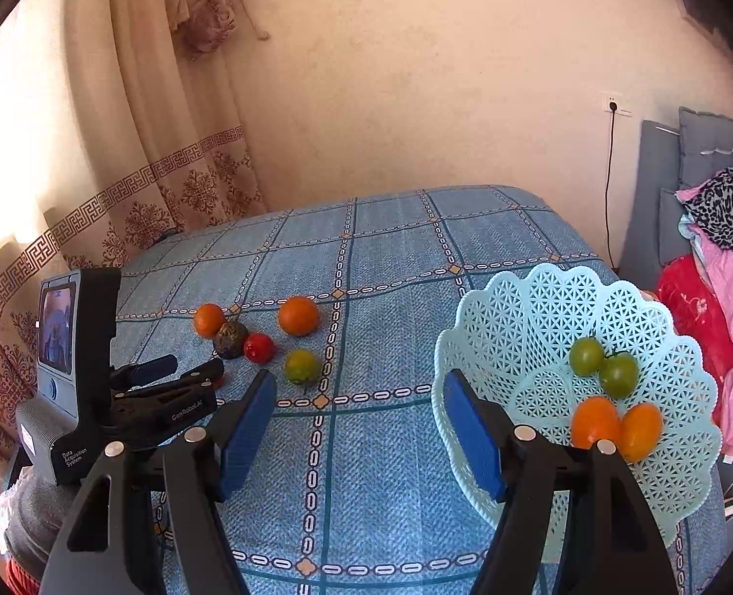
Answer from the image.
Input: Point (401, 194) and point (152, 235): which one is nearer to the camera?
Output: point (401, 194)
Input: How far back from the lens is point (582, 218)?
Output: approx. 106.9 cm
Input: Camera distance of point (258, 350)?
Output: approx. 25.1 cm
